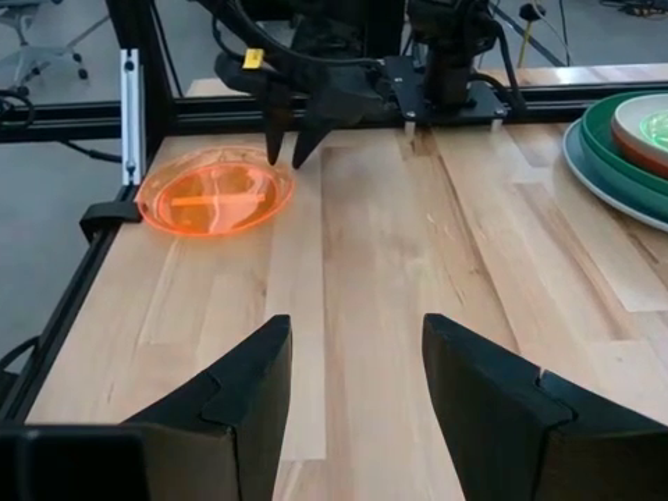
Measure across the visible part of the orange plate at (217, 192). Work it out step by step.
True span ≈ 15.3 cm
Opposite edges: (141, 211), (288, 174)
Apparent span = √((288 - 141)² + (211 - 174)²) = 152 px
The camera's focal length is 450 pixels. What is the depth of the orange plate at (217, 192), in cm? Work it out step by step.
Depth = focal length × true span / apparent span = 450 × 15.3 / 152 = 45.3 cm
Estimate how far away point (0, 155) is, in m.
2.164
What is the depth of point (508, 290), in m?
0.354
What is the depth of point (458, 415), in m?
0.087
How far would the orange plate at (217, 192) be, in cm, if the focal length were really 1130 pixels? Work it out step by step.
Depth = focal length × true span / apparent span = 1130 × 15.3 / 152 = 113.7 cm
